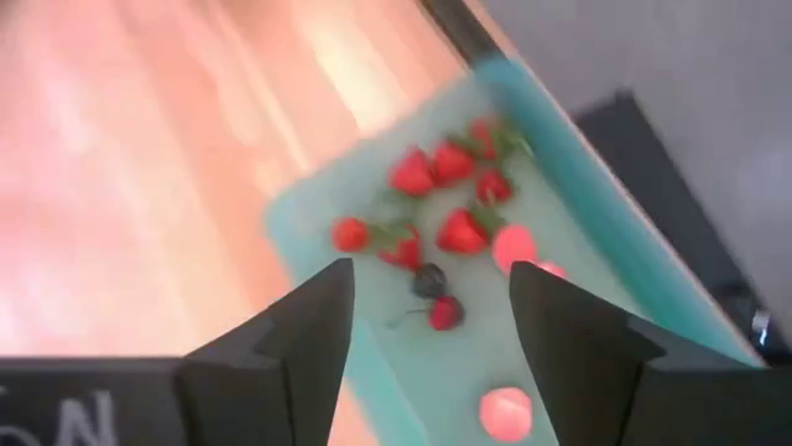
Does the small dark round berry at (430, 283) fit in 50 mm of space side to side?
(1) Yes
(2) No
1
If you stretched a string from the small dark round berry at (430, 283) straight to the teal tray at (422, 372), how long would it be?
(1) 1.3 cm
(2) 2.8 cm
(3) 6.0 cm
3
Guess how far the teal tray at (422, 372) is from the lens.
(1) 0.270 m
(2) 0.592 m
1
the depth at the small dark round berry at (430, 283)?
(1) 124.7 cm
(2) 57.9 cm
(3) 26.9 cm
3
